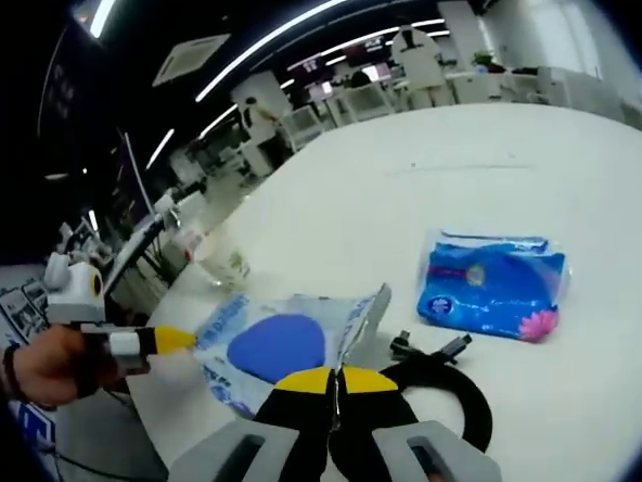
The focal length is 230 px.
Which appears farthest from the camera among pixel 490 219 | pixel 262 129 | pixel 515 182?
pixel 262 129

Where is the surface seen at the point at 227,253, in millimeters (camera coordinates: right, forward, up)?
(-128, 295, -15)

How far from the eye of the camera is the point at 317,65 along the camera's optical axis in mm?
2589

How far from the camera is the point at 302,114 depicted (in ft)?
8.212

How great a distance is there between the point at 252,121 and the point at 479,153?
10.325 ft

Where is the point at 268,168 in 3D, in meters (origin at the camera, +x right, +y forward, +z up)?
(-0.842, 3.496, 1.160)

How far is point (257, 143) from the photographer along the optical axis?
2979 millimetres

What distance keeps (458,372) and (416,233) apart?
17.1 cm

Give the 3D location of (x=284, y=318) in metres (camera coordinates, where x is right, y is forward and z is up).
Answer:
(-0.029, 0.172, -0.060)

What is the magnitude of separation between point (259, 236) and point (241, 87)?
4.335m

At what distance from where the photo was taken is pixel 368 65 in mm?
2363

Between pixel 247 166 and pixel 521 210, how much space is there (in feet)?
13.432

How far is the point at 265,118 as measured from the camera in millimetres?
2819

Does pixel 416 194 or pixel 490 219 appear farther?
pixel 416 194

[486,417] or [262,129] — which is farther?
[262,129]

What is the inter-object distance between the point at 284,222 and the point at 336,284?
0.726 ft

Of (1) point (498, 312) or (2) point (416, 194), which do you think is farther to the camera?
(2) point (416, 194)

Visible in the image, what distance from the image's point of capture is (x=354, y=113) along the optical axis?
217.9 centimetres

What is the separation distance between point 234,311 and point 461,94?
10.045 ft

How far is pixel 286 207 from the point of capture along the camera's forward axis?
1.598 feet

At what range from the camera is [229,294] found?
1.097 ft

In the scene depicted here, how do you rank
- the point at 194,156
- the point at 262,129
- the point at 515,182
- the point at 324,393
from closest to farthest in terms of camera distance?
the point at 324,393 → the point at 515,182 → the point at 262,129 → the point at 194,156

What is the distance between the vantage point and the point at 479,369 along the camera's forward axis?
4.68 inches
